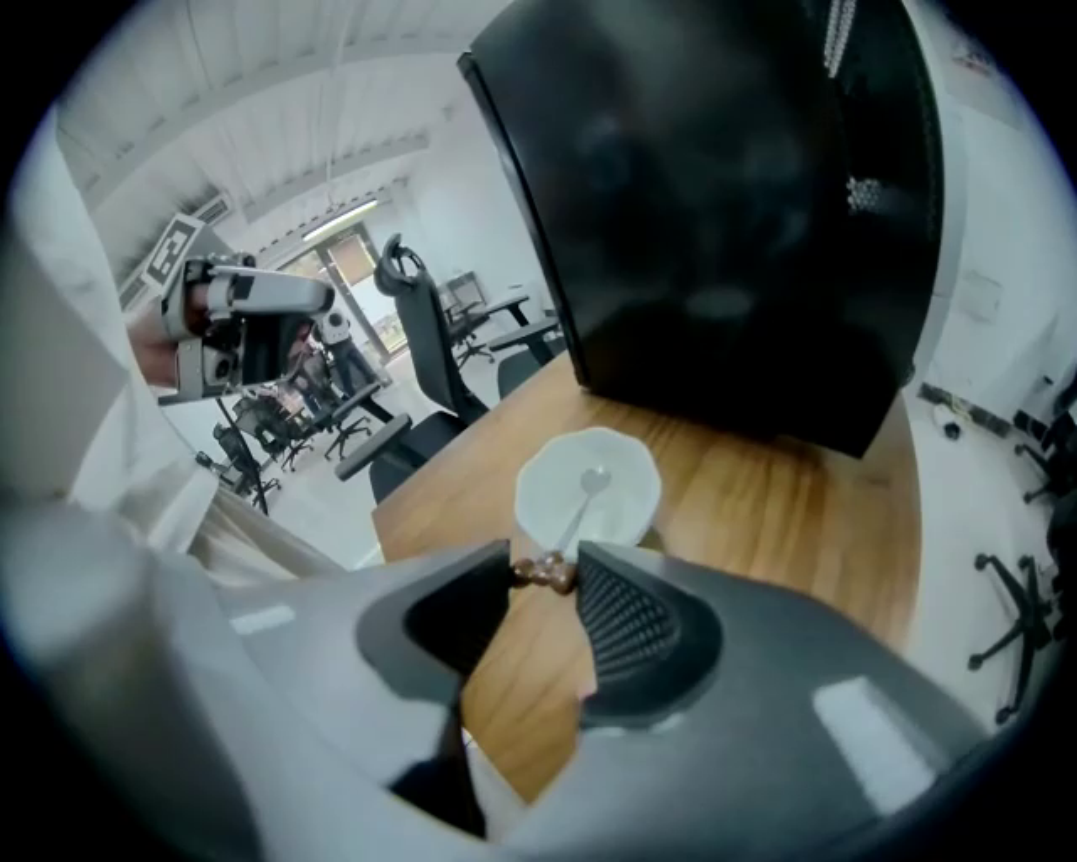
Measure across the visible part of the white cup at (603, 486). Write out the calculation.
Actual span ≈ 10.4 cm
Opposite edges: (513, 498), (660, 480)
Span in pixels = √((660 − 513)² + (498 − 480)²) = 148 px
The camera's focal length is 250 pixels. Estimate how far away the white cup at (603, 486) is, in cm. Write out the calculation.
Depth = focal length × actual span / span in pixels = 250 × 10.4 / 148 = 17.6 cm
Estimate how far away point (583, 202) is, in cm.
19.0
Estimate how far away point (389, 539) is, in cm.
30.3
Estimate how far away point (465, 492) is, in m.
0.325
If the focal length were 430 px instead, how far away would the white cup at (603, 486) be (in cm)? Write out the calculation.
Depth = focal length × actual span / span in pixels = 430 × 10.4 / 148 = 30.2 cm
